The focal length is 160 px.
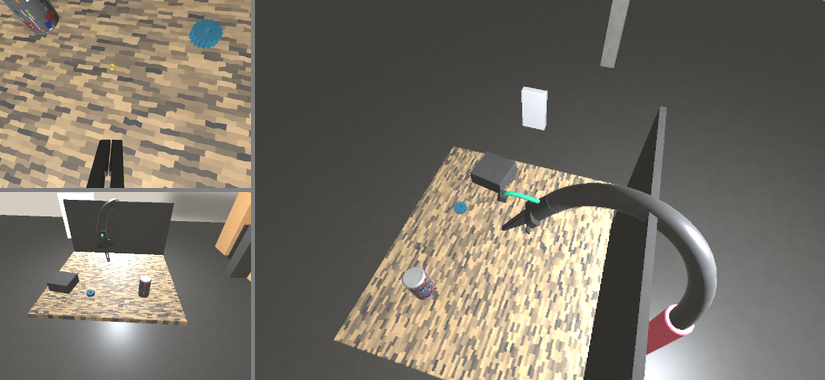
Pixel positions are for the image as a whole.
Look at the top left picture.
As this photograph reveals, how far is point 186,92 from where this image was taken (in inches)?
9.73

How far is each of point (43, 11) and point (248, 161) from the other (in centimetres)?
40.0

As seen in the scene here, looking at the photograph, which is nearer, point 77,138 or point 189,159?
point 189,159

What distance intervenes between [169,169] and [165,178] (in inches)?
0.54

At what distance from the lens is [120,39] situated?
29.6 centimetres

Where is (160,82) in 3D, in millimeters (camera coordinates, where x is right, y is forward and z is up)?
(57, 258, 20)

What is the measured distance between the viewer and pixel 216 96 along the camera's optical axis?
0.786 ft

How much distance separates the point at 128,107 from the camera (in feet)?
0.820

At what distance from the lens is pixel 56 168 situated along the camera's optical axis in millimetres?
232

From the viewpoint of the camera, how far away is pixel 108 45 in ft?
0.966

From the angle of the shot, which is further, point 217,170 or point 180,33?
point 180,33

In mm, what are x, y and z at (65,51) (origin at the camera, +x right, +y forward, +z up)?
(-116, 302, 83)

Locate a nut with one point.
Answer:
(111,65)

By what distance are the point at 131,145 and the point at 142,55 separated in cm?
15.4

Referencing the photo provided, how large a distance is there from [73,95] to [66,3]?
0.221 meters

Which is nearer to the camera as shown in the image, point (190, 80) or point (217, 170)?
point (217, 170)

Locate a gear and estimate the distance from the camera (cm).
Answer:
(204, 37), 25.7 cm

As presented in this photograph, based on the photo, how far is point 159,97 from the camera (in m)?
0.249

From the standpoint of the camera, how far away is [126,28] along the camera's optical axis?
0.992 ft
